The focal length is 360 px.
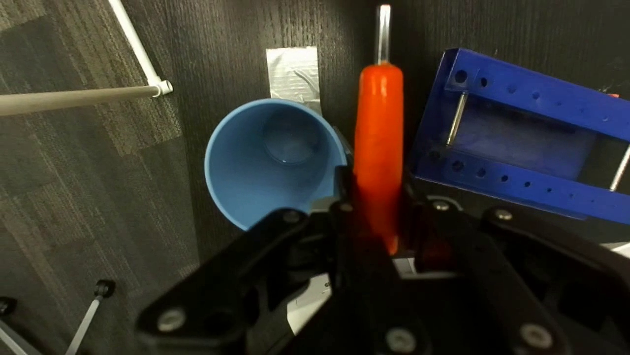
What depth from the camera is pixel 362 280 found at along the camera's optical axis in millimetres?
87

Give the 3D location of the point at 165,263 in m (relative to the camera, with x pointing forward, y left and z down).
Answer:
(1.423, 0.604, 0.356)

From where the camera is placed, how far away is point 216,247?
15.05 inches

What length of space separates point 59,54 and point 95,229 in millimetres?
630

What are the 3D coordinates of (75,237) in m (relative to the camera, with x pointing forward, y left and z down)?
(1.371, 0.928, 0.244)

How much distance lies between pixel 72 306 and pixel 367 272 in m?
1.758

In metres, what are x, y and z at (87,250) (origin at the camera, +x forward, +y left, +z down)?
(1.387, 0.889, 0.296)

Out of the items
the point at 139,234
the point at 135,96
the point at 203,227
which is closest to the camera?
the point at 203,227

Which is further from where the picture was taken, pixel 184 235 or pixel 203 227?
pixel 184 235

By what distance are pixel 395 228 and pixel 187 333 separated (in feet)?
0.336

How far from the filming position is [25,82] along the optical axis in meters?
1.205

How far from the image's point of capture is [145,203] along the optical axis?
1.352 m

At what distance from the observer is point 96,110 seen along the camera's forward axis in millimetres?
1249

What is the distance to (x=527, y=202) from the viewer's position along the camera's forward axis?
12.63 inches

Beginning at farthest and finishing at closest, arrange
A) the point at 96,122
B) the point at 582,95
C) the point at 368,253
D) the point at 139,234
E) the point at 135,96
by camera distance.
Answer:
the point at 139,234 → the point at 96,122 → the point at 135,96 → the point at 582,95 → the point at 368,253

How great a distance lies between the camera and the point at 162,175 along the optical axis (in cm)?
132.8

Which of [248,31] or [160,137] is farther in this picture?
[160,137]

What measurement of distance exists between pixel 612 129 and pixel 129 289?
1598 millimetres

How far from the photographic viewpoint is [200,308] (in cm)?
8.4

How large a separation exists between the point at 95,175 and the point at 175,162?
0.295 meters

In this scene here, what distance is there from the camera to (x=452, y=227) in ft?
0.371

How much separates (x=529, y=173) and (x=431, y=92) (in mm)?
117

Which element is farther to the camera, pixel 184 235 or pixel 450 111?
pixel 184 235
